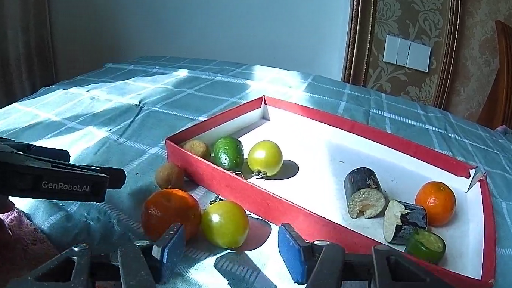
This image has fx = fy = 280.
**Question:** To find the brown fruit at (168, 175) in a copy of this photo rotated 180 degrees, should you look on the left or right?
**Answer:** right

**Question:** Suppose a sheet of paper hides the photo's right half. Would most of the brown fruit at (168, 175) be hidden?
**Answer:** no

